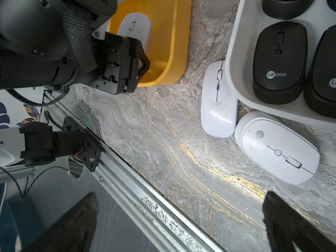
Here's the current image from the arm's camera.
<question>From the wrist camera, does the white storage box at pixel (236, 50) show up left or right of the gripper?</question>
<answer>right</answer>
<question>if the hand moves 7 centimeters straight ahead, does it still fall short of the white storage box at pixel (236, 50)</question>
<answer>yes</answer>
